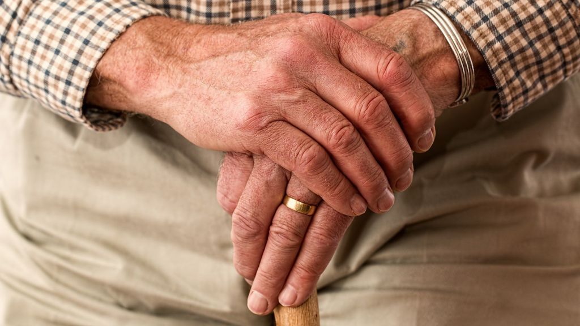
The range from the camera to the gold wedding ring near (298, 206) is 54.4cm.
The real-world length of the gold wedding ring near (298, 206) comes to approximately 2.0cm.
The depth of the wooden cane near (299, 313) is 56.0cm.
